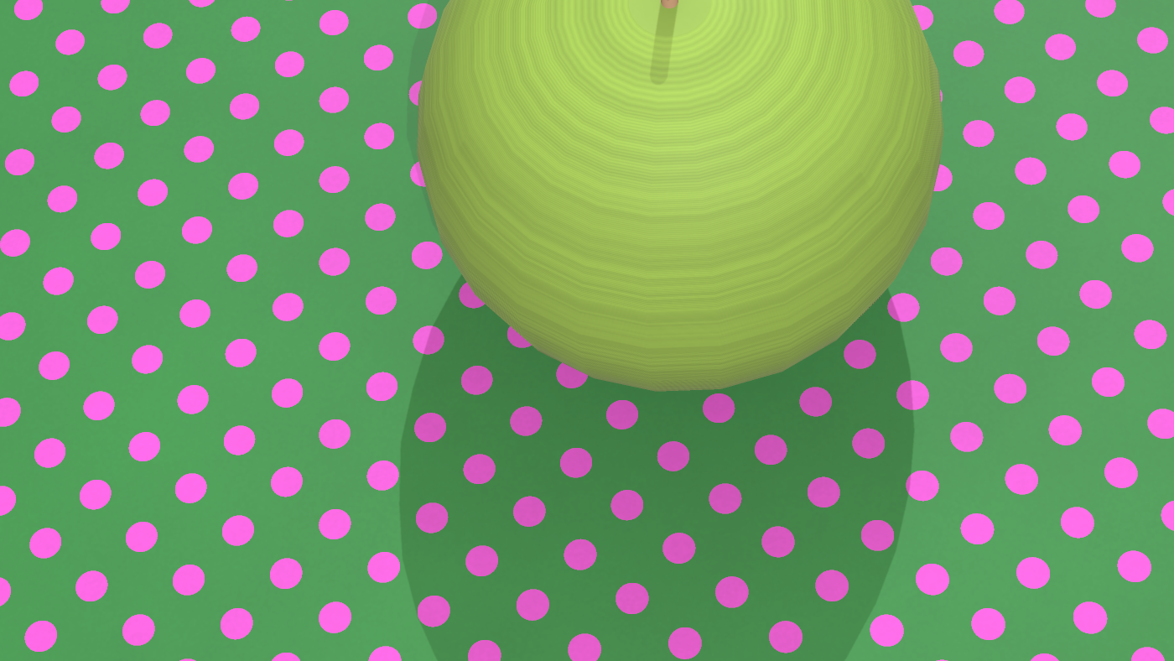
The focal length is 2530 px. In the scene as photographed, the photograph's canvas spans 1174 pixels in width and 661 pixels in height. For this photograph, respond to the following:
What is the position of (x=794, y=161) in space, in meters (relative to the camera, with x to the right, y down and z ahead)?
(0.029, -0.024, 0.355)

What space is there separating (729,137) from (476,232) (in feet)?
0.14

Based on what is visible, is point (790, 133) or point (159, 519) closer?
point (790, 133)

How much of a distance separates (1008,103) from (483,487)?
112 millimetres

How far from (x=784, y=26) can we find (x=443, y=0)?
10.7cm

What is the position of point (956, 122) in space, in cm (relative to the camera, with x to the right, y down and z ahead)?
(6.3, -3.5, 43.1)

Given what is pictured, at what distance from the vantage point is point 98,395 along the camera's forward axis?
1.381ft

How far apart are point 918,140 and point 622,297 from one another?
0.05 m

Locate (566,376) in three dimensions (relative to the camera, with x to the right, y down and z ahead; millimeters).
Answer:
(-3, 8, 417)

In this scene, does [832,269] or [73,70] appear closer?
[832,269]

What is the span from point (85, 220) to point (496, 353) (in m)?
0.08

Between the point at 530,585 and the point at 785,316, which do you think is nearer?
the point at 785,316

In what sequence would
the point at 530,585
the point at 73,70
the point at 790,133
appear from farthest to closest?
1. the point at 73,70
2. the point at 530,585
3. the point at 790,133

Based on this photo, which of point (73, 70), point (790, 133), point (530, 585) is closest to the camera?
point (790, 133)

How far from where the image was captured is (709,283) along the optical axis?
0.36 metres

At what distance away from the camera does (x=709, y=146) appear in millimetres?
353

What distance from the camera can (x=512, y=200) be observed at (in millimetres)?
363

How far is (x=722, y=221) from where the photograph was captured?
35.5 centimetres

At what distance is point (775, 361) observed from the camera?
379mm

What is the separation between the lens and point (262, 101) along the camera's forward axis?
442 mm

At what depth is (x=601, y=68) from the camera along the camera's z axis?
0.36 meters

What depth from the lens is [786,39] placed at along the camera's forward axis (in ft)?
1.17

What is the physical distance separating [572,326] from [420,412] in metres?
0.05
